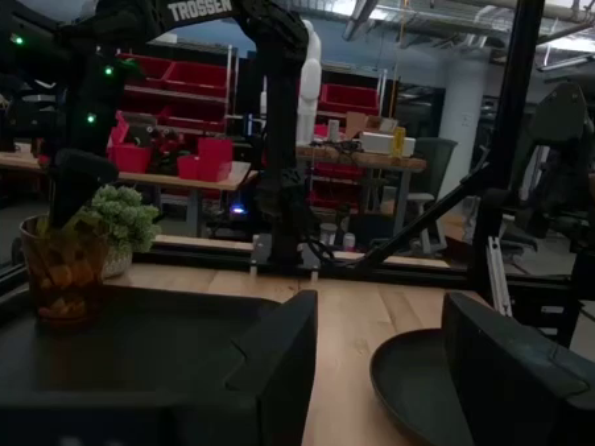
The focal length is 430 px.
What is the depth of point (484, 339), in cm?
8.2
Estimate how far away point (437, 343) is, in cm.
58.1
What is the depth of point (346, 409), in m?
0.431
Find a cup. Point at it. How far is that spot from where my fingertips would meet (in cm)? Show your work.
Where the fingertips would meet: at (388, 315), depth ≈ 11.0 cm
Cup: at (65, 251), depth ≈ 48.8 cm
Forward = object depth - fingertip depth = 48.8 - 11.0 = 37.8 cm
Right of the fingertips ≈ -33.7 cm
Down from the fingertips ≈ -0.7 cm
Total distance = √(forward² + right² + down²) = √(37.8² + (-33.7)² + (-0.7)²) = 50.6 cm
